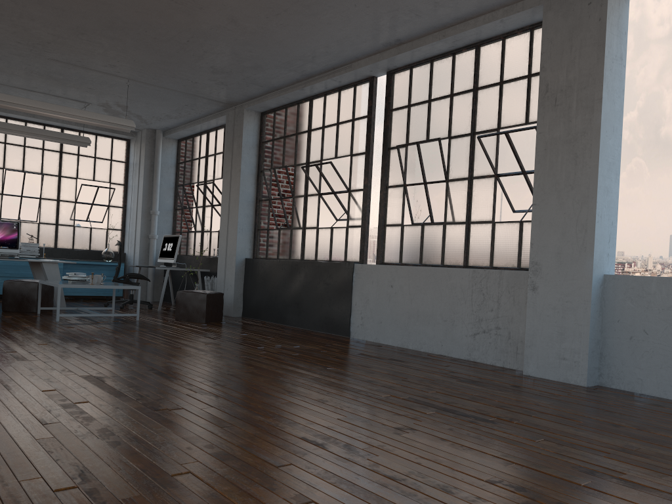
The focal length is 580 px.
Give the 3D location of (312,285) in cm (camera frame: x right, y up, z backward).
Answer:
(-30, -22, -759)

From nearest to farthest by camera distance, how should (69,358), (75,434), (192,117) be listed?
(75,434)
(69,358)
(192,117)

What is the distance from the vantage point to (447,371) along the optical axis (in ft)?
16.0

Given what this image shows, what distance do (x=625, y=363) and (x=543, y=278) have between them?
901 mm

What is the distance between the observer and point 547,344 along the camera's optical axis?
15.7ft

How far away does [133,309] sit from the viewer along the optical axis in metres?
9.14

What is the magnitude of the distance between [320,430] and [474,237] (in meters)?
3.45

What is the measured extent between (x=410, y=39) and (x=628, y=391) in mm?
4004

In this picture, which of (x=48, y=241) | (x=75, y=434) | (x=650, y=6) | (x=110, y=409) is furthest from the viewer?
(x=650, y=6)

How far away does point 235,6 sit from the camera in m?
5.57

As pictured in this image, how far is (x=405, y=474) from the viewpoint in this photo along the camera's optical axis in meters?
2.33

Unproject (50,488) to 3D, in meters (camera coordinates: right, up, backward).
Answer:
(-0.98, -0.76, -2.00)

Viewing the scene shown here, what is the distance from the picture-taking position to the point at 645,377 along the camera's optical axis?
437 centimetres

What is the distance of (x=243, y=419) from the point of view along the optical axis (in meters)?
3.01

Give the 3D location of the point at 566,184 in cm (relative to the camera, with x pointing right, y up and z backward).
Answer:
(188, 68, -473)

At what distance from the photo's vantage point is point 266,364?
4746mm

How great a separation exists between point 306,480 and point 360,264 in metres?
4.78

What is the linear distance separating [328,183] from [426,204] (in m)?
1.58

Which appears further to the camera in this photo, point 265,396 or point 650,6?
point 650,6

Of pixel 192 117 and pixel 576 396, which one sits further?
pixel 192 117

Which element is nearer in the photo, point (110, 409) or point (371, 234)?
point (110, 409)

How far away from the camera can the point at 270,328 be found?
24.5 feet

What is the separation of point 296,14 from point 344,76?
1.53 meters
